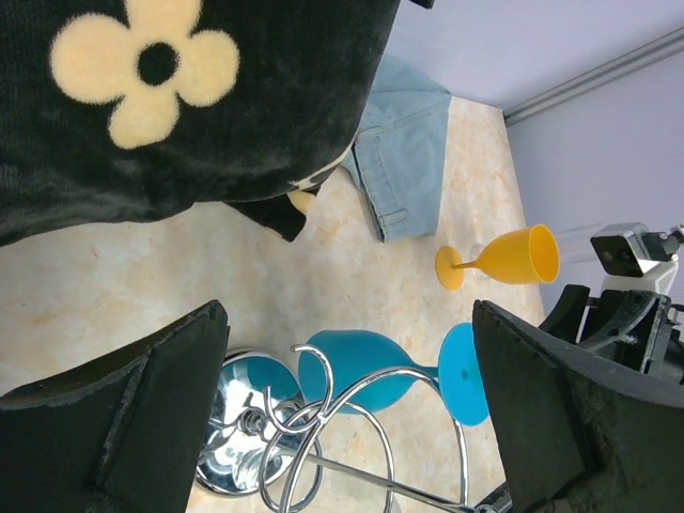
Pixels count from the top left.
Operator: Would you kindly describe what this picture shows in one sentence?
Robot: Between two dark gripper fingers, a shiny wire rack stands by a blue goblet on a pale mottled surface, with a yellow goblet, folded light-blue denim and a dark plush fabric with a cream flower further back, and part of another robotic device at the right.
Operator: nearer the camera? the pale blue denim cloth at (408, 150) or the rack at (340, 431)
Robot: rack
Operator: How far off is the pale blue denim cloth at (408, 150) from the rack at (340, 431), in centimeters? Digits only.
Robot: 41.6
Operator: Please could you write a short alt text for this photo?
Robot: Goblets, wire rack and fabrics on a table
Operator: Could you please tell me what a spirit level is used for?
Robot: A spirit level is used to check whether a surface is perfectly horizontal or vertical.
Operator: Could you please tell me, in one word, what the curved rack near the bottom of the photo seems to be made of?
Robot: Metal
